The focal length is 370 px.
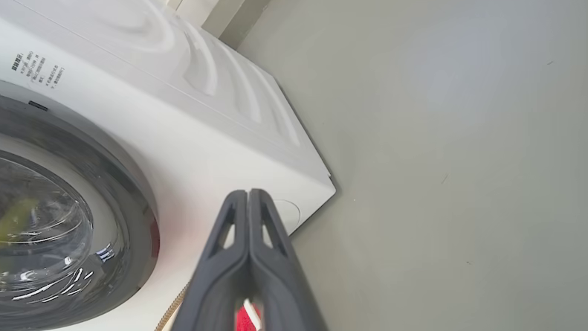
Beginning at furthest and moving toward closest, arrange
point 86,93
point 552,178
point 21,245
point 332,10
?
point 332,10
point 21,245
point 552,178
point 86,93

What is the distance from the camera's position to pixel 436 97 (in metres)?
0.539

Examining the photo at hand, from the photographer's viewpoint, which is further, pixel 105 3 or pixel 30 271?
pixel 30 271

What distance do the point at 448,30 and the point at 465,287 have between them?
361 mm

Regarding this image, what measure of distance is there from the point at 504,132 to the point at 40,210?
1.956 feet

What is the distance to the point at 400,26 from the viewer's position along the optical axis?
0.638 m

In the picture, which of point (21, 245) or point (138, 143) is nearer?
point (138, 143)

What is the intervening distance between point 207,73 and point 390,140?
0.294m

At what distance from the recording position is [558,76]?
1.428 feet

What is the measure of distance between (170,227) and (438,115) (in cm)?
40.9

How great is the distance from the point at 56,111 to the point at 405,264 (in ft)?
1.464

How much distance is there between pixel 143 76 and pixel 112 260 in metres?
0.268

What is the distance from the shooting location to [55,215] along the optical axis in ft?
1.523

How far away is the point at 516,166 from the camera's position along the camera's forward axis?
43.6 centimetres

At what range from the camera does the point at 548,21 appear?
46.2 cm

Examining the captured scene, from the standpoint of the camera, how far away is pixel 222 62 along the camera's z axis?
61.9 centimetres

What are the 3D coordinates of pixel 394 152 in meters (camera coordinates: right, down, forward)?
(0.143, -0.019, 0.558)

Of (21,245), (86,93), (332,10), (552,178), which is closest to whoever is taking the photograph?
(86,93)

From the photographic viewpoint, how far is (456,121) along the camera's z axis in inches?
19.87

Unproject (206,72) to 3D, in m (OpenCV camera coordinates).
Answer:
(-0.133, -0.141, 0.533)

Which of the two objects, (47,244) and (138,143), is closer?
(138,143)

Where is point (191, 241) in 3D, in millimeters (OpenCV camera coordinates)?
(-160, 119, 554)

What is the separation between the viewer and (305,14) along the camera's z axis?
0.874 m
